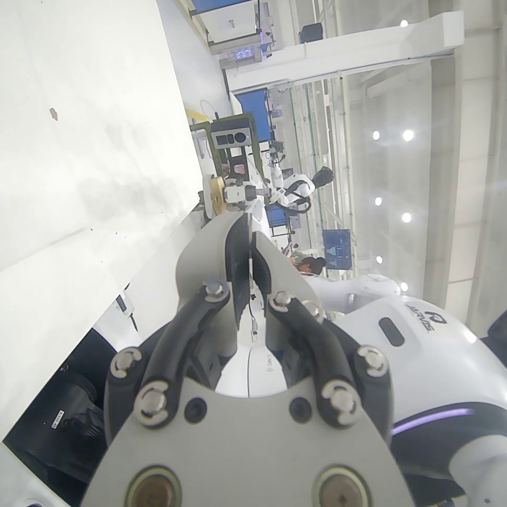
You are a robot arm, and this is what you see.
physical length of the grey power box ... 6cm.
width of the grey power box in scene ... 4cm.
